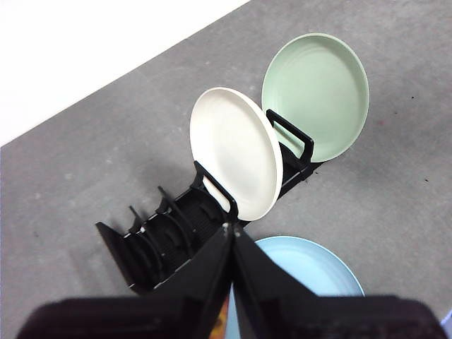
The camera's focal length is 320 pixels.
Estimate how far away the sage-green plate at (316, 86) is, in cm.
52.3
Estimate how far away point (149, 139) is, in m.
0.665
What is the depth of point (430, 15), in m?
0.753
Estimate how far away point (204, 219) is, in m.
0.525
